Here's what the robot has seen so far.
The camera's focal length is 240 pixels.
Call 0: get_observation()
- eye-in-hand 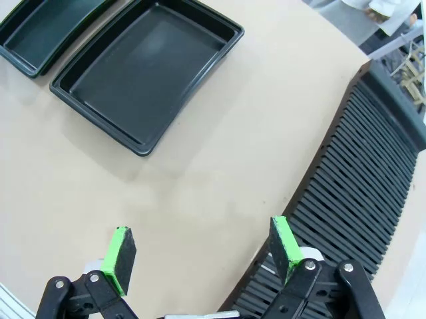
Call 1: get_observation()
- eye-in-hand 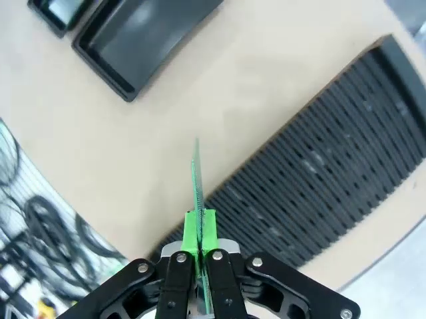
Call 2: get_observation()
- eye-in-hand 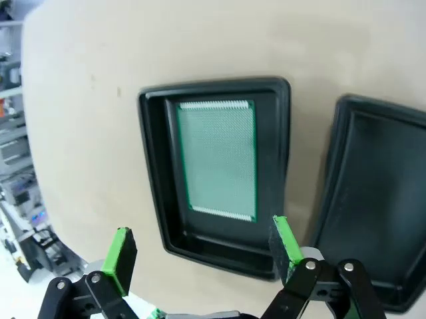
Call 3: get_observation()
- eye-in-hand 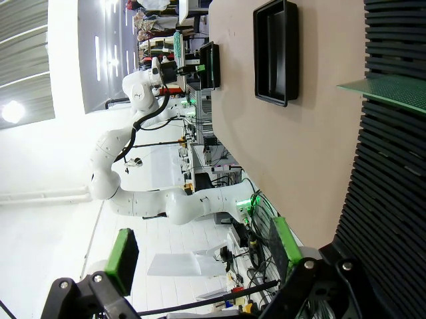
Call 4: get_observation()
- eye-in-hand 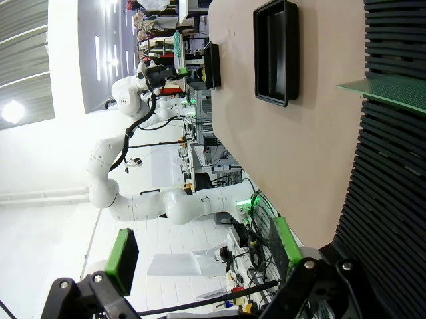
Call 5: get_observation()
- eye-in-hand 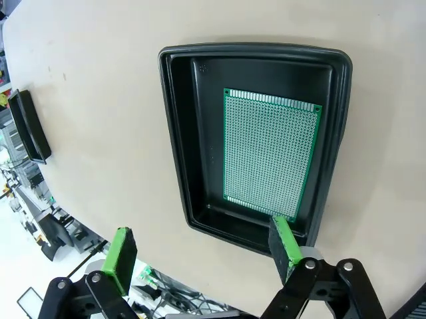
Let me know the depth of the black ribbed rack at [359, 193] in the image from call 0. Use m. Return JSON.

{"result_m": 0.266}

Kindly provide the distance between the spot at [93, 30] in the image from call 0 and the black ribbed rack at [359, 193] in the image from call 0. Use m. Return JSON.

{"result_m": 0.396}

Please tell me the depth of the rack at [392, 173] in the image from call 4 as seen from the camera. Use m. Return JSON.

{"result_m": 0.187}

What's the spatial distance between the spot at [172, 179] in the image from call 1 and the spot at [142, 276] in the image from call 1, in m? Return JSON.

{"result_m": 0.247}

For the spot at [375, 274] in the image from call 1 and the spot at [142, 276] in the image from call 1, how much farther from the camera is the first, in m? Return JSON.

{"result_m": 0.287}

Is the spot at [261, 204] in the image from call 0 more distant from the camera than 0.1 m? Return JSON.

{"result": true}

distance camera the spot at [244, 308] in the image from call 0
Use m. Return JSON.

{"result_m": 0.221}

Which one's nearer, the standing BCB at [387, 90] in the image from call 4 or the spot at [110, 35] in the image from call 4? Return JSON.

{"result": "standing BCB at [387, 90] in the image from call 4"}

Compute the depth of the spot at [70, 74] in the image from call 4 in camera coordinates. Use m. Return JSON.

{"result_m": 3.445}

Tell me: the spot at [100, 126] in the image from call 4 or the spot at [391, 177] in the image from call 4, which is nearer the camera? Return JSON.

{"result": "spot at [391, 177] in the image from call 4"}

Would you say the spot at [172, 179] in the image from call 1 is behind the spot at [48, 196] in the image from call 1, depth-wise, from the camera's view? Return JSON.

{"result": false}

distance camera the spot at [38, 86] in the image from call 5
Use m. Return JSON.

{"result_m": 0.363}

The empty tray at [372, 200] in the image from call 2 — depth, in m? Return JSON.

{"result_m": 0.171}

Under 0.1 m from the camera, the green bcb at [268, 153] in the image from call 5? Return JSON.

{"result": false}

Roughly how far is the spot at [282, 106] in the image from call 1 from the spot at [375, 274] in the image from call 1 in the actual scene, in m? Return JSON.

{"result_m": 0.397}

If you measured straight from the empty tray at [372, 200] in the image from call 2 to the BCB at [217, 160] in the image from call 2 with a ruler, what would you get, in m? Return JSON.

{"result_m": 0.147}

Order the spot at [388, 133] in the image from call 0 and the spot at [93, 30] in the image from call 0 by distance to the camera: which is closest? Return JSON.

{"result": "spot at [93, 30] in the image from call 0"}

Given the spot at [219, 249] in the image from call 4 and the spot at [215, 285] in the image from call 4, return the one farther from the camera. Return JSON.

{"result": "spot at [215, 285] in the image from call 4"}

